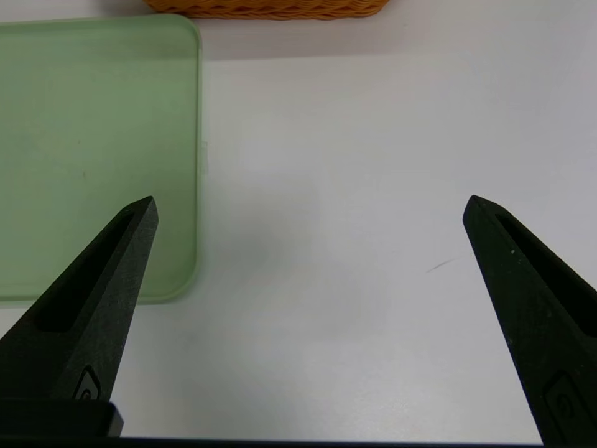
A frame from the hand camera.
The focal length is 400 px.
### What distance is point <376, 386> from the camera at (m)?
0.318m

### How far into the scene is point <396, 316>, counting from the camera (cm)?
33.1cm

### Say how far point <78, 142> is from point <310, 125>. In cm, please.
21.4cm

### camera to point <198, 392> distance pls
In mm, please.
315mm

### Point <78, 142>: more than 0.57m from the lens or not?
no

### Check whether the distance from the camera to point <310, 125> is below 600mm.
yes

